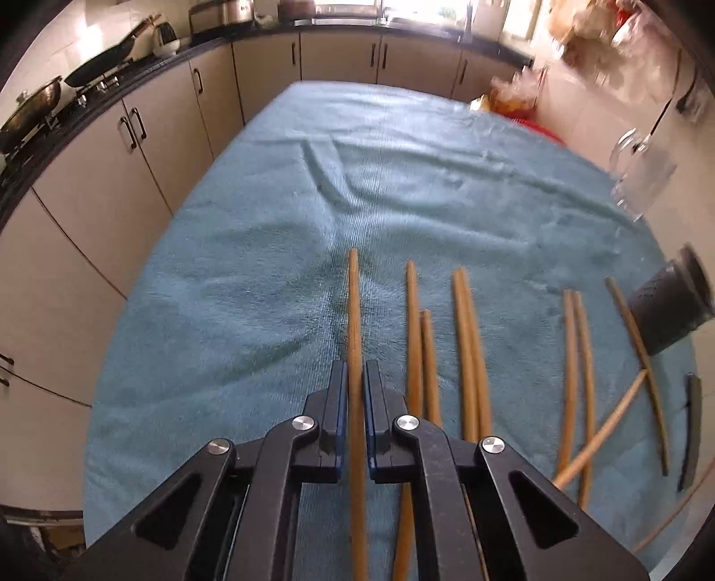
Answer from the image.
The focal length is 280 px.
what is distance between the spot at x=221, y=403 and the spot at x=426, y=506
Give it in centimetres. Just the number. 11.3
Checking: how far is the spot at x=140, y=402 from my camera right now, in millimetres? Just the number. 113
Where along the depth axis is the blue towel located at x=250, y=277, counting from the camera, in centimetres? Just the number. 16.0
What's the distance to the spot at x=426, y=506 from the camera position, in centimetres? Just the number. 4.7
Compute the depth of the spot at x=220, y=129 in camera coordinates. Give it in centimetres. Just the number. 105.5
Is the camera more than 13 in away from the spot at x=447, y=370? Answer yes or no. no
